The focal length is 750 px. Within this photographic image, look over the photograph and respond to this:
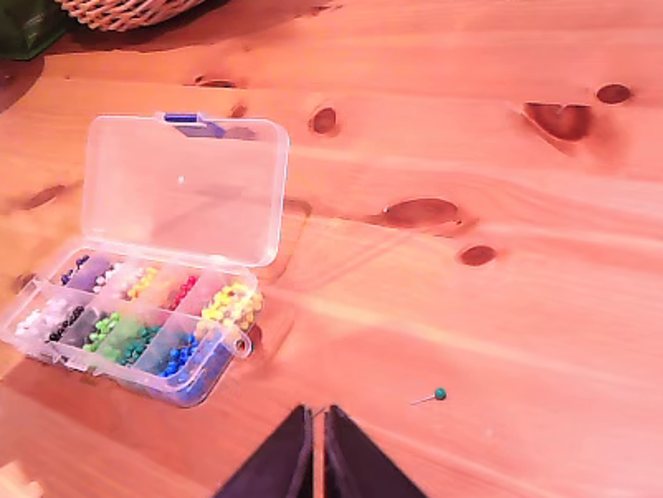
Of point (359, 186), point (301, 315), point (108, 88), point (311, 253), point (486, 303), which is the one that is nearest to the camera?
point (486, 303)

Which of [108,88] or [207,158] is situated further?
[108,88]

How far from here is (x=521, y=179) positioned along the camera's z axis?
33.0 cm

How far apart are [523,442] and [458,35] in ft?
0.87

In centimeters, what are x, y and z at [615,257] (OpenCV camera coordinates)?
(10.5, 0.3, 28.2)

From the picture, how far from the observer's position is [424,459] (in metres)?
0.25

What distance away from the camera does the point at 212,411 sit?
0.963 feet

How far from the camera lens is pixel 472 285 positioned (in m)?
0.30

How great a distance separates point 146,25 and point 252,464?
565 mm

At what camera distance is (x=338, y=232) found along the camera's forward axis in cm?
34.6

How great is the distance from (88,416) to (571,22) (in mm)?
311

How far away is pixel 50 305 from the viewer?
0.37m

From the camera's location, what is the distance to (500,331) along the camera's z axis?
27.5 centimetres

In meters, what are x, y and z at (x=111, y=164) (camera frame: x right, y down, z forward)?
(-0.124, -0.048, 0.420)

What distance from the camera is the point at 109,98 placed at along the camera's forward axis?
537 millimetres

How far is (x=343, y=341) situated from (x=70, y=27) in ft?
1.65

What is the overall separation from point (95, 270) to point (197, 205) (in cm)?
6.4

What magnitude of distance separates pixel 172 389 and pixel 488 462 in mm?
125

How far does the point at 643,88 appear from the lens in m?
0.34

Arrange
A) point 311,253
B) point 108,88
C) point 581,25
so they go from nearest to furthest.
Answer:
point 311,253 < point 581,25 < point 108,88

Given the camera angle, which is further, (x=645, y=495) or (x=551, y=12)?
(x=551, y=12)

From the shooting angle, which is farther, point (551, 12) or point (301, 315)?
point (551, 12)

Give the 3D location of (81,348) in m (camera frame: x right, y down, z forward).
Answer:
(-0.113, 0.045, 0.335)
